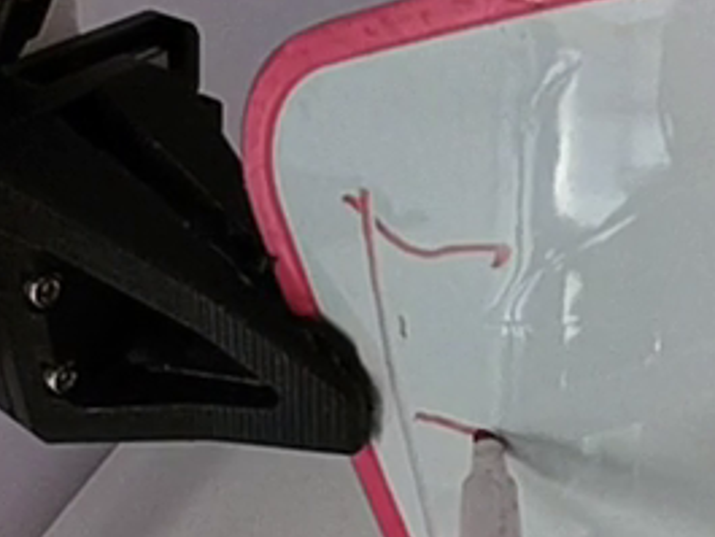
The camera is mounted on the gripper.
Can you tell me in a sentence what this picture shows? A pale, glossy board with a pink rim has a few thin reddish lines on it, with a pen tip touching its surface and a black gripper finger at the left.
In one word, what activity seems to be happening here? Drawing
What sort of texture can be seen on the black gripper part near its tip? It has a band of fine parallel ridges.
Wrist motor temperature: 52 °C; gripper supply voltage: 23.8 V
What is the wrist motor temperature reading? 52 °C
Looking at this photo, would you say the spot at pixel <276, 408> is nearer to the camera than the spot at pixel <101, 505>? Return a boolean. true
